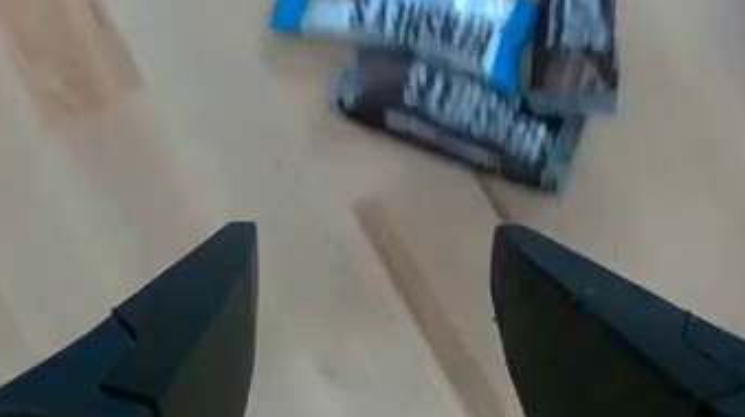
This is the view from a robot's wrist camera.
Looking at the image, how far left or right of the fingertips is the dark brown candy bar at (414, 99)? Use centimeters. Close to 1.9 centimetres right.
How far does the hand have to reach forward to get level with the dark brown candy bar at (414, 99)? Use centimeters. I'd say 13.9 centimetres.
